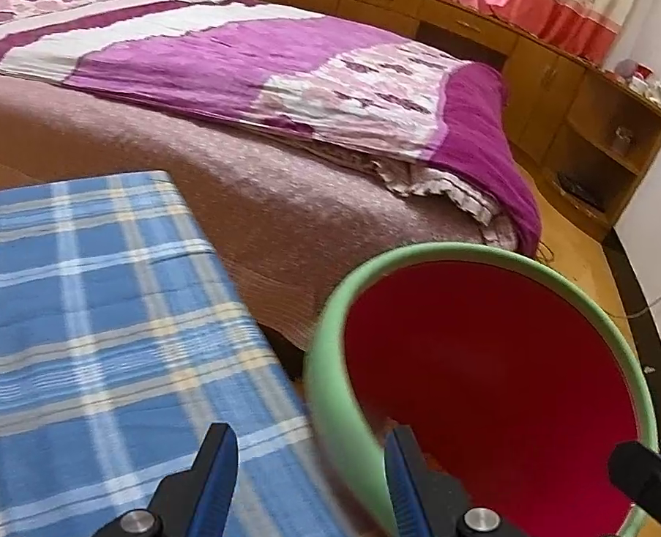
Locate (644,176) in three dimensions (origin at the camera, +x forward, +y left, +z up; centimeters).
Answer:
(183.3, -157.1, 51.1)

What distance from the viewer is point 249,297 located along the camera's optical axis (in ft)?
2.338

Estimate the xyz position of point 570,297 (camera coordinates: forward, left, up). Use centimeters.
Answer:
(31.4, -18.7, -1.8)

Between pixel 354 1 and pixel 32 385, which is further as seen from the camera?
pixel 354 1

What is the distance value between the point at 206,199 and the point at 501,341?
48.3 cm

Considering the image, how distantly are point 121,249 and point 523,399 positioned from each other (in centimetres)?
34.6

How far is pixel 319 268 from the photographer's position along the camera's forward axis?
0.663 metres

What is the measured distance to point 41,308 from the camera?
0.220m

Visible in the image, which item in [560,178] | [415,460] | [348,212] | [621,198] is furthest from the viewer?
[560,178]

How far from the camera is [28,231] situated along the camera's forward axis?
0.265 metres

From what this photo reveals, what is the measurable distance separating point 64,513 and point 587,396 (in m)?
0.355

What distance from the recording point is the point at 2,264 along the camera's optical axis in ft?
0.771

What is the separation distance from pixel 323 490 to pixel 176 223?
0.216m

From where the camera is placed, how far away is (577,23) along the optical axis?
242.0cm

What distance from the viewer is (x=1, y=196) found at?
28.6 centimetres

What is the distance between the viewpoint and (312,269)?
2.189ft

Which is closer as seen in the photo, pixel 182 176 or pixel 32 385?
pixel 32 385

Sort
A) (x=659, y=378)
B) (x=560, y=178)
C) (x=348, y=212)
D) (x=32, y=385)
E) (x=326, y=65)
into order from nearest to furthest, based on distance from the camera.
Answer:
(x=32, y=385), (x=348, y=212), (x=326, y=65), (x=659, y=378), (x=560, y=178)

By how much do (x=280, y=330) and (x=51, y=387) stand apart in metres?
0.543

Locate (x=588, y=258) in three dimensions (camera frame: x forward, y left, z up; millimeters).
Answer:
(1894, -1223, 75)

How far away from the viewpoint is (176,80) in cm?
72.3

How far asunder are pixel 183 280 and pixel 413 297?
0.164m

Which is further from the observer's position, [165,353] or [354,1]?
[354,1]
